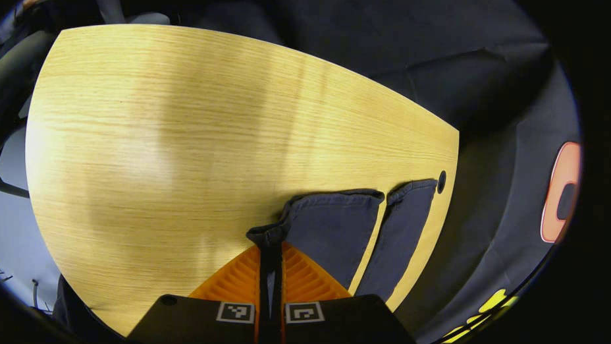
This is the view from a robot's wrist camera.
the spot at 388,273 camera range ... 0.319m.
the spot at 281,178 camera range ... 0.162m.
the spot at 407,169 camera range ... 0.279m.
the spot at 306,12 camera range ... 0.452m.
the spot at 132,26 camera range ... 0.069m.
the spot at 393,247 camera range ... 0.293m.
